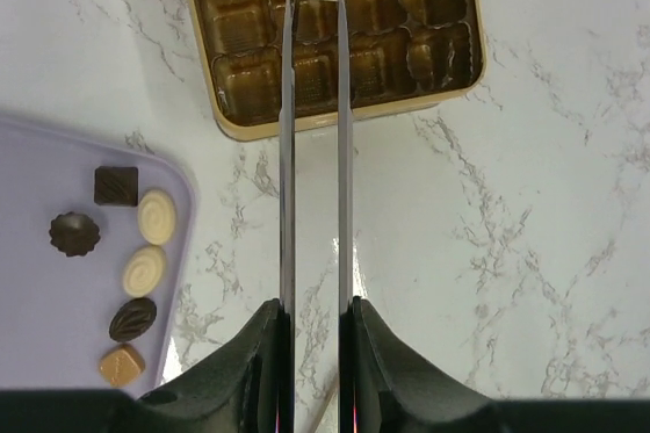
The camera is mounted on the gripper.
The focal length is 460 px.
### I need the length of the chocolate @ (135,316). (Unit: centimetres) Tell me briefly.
Best guess, 3.7 cm.

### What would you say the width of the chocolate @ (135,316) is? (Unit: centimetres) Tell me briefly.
I'd estimate 2.4 cm.

